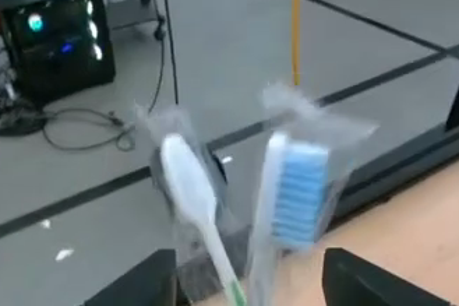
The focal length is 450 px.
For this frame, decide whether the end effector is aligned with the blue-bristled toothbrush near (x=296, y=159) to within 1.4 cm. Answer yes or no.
No
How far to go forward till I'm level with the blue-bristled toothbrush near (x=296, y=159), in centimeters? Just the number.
2.2
